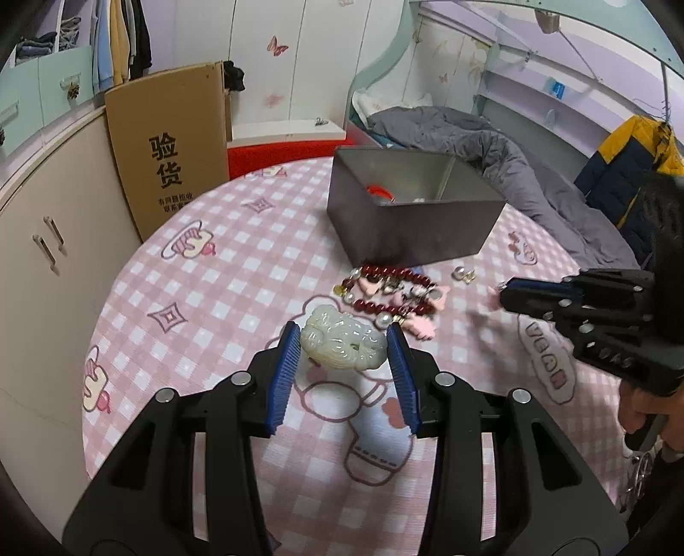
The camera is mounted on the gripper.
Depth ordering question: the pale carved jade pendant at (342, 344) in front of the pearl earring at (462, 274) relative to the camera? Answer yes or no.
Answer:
yes
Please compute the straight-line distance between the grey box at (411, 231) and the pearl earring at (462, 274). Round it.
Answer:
7 cm
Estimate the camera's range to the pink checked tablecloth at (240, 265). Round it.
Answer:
20 cm
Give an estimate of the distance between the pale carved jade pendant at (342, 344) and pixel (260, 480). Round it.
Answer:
9 cm
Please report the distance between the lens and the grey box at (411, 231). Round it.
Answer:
19 cm
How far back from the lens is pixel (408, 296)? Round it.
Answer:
20 cm
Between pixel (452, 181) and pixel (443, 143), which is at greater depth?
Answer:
pixel (443, 143)
